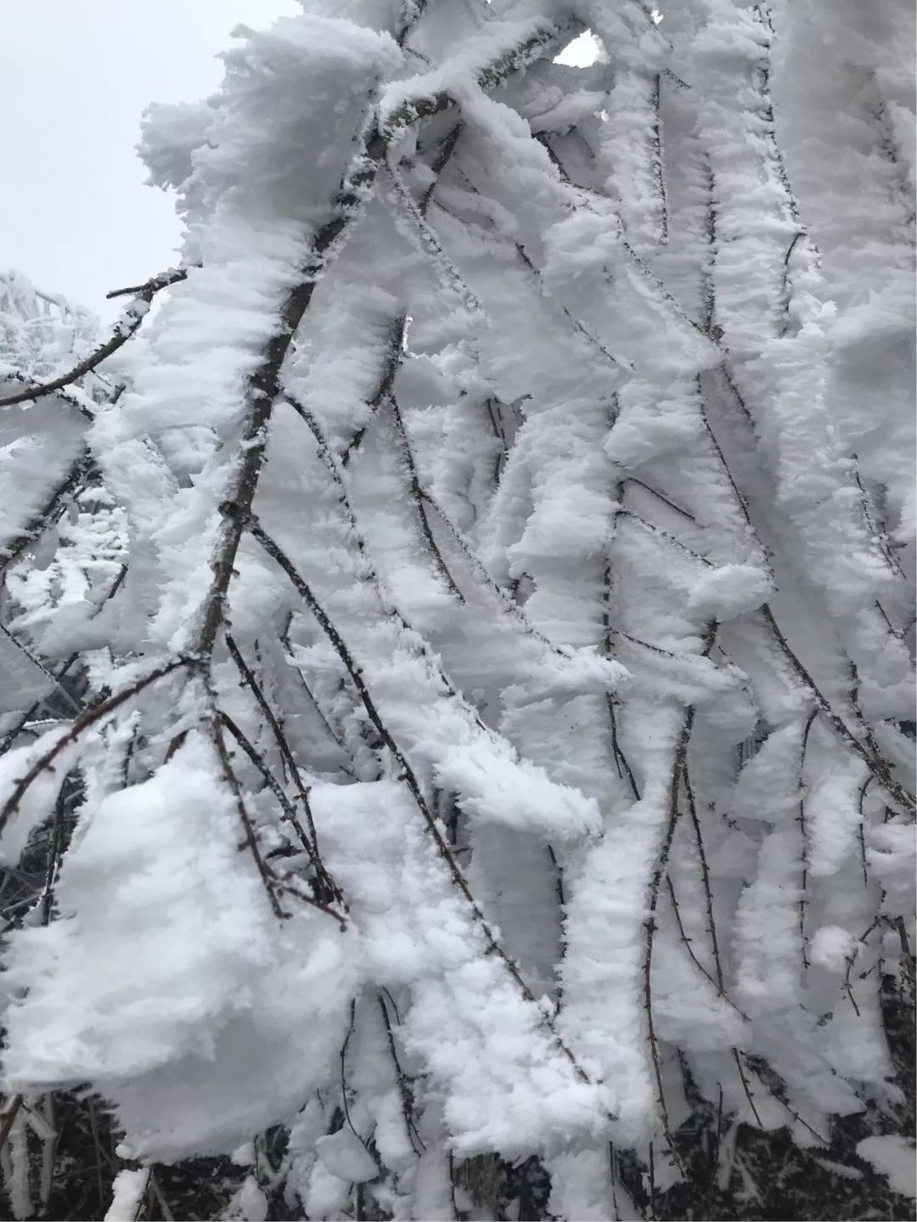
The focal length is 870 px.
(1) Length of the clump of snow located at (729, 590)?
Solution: 0.065m
